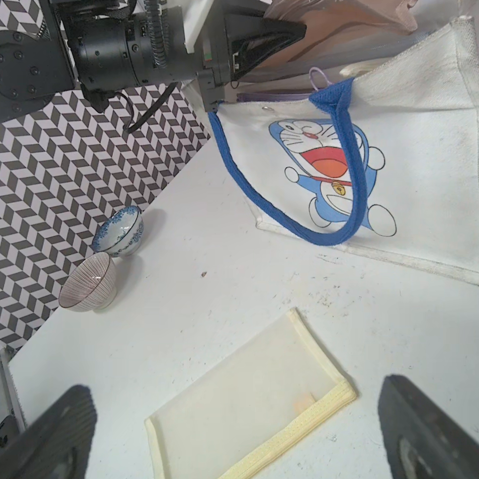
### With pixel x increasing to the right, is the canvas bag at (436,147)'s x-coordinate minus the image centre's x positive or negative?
Positive.

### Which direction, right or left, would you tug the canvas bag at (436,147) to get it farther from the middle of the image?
Right.

